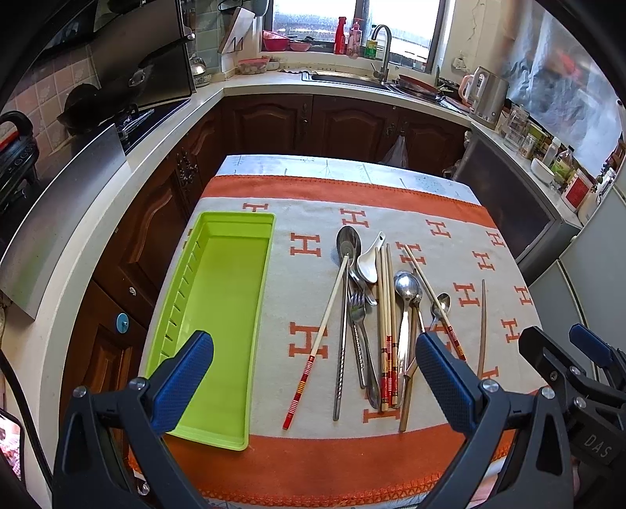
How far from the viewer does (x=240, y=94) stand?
0.729 metres

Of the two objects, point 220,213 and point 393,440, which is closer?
point 393,440

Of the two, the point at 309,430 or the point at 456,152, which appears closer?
the point at 309,430

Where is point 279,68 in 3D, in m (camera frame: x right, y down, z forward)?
(-0.182, -1.109, 1.015)

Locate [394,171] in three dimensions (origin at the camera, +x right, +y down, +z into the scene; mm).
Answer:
(210, -236, 552)

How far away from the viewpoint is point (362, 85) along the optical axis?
812 millimetres

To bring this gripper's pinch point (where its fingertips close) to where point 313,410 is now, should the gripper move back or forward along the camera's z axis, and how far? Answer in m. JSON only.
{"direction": "forward", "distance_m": 0.102}

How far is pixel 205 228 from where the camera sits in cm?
34.7

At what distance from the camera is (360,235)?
39.6 cm

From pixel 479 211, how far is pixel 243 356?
60.8 centimetres

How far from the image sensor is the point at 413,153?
96.9 cm

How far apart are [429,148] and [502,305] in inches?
35.00

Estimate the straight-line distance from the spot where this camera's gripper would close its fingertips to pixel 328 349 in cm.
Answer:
16.4

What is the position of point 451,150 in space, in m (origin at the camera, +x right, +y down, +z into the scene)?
(0.677, -0.554, 0.933)

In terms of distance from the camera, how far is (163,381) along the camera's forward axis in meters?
0.068

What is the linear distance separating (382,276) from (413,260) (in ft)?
0.216

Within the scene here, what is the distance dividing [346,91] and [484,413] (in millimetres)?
1001

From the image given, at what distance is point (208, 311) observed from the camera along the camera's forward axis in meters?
0.290

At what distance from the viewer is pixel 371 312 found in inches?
12.28

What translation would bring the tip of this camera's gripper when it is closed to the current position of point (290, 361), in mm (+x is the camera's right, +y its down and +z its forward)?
(-25, 78, 135)

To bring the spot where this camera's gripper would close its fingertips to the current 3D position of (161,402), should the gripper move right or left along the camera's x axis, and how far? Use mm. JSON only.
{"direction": "left", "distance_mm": 51}

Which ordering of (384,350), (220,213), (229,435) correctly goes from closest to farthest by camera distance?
(229,435) < (384,350) < (220,213)

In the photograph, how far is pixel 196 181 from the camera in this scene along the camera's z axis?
25.41 inches

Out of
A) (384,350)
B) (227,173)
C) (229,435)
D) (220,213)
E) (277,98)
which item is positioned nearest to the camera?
(229,435)

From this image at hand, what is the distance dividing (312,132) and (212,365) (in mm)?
935

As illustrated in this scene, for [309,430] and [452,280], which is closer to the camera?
[309,430]

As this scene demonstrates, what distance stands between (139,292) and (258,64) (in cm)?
114.4
